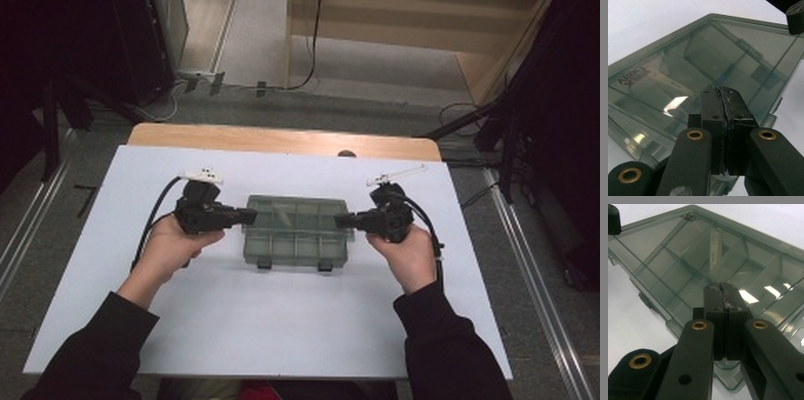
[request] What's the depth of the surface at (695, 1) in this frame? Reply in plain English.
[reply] Somewhere near 37.0cm.
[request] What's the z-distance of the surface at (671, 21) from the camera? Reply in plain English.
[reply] Maybe 31.1cm.
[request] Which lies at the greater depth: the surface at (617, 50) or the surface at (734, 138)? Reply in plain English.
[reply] It's the surface at (617, 50).
